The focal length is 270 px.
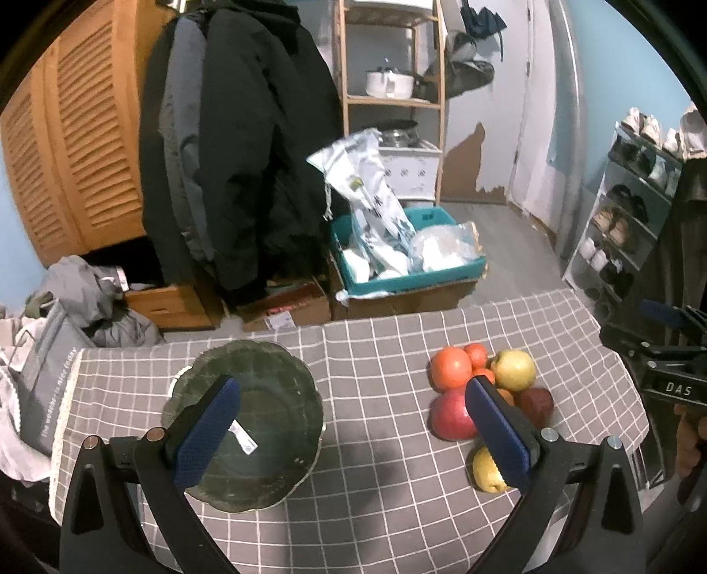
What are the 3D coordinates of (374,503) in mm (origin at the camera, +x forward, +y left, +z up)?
(251, -27, -241)

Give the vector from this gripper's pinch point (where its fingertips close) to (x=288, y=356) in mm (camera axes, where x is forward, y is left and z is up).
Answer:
(219, 84, -43)

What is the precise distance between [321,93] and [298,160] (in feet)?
0.92

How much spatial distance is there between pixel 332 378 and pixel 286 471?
147 millimetres

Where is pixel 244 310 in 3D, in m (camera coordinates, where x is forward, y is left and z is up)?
(0.841, 0.353, -0.041)

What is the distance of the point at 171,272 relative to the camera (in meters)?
0.58

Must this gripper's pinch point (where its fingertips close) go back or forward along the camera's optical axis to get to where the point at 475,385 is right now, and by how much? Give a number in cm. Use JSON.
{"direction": "back", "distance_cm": 3.3}

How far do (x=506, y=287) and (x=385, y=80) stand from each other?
3.203 ft

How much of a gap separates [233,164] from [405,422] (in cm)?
53.1

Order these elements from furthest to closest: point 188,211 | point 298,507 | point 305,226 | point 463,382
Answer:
point 305,226, point 188,211, point 463,382, point 298,507

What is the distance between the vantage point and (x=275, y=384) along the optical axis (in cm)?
36.4

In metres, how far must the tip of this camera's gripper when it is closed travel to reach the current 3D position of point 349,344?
0.29

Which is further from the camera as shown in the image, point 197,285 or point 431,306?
point 197,285

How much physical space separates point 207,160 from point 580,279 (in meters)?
1.59

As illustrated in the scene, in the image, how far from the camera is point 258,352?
36.4cm

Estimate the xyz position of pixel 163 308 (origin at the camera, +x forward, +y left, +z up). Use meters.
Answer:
(0.788, 0.661, -0.038)

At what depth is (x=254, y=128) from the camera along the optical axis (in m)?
0.43

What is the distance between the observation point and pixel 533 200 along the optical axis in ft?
4.88

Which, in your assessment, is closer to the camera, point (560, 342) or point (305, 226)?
point (560, 342)

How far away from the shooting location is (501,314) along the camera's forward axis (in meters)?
0.46

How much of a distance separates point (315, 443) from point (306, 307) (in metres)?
0.52

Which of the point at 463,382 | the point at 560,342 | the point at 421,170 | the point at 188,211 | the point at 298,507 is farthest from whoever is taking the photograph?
the point at 421,170

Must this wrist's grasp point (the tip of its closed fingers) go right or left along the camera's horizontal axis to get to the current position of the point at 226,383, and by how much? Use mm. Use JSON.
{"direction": "left", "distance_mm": 49}

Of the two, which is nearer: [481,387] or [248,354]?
[481,387]

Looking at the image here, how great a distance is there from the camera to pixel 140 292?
736mm

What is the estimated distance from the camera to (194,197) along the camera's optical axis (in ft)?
1.57

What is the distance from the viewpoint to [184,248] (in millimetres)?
564
